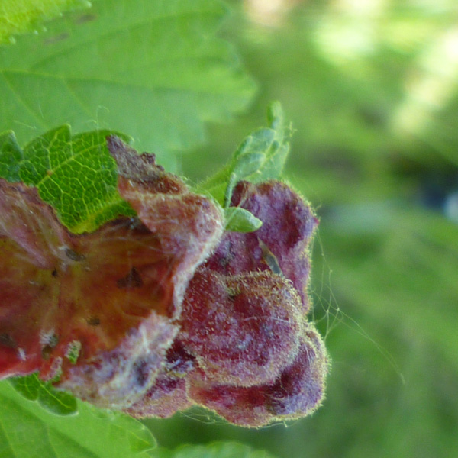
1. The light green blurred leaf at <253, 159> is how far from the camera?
9.4 cm
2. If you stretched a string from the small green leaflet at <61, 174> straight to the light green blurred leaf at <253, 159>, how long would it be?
2.1 cm
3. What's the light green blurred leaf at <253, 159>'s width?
0.5 cm
